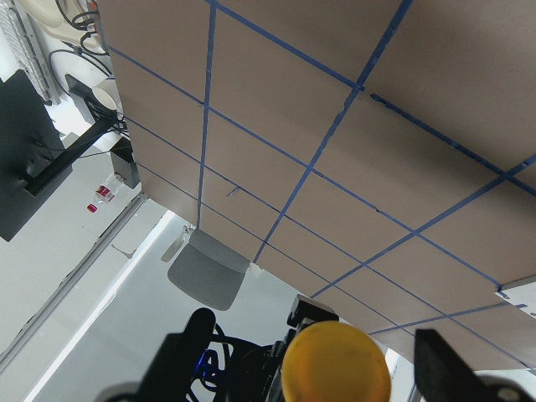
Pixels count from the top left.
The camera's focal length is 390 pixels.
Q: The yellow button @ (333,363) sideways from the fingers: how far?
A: 1.1 centimeters to the right.
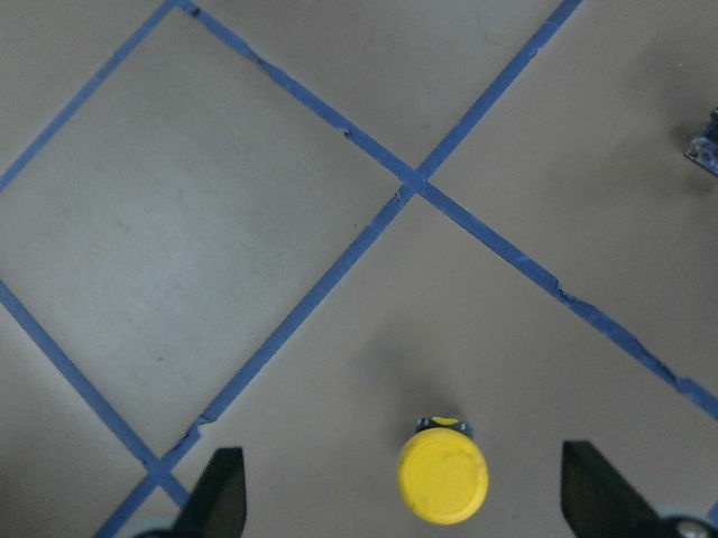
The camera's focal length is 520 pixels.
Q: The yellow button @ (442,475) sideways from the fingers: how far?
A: 2.7 centimeters to the right.
